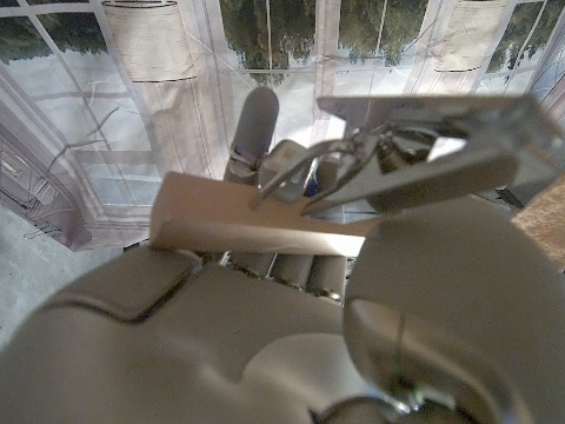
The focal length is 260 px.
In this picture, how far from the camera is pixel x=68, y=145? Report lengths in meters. I'd estimate 0.592 m.
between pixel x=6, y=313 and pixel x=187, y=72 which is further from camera Pixel x=6, y=313 is farther.
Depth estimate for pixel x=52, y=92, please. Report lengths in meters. Around 0.510 m.
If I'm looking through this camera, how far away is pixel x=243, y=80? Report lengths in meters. I'd estimate 0.499 m.
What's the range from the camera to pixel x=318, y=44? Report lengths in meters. That's 0.462 m.
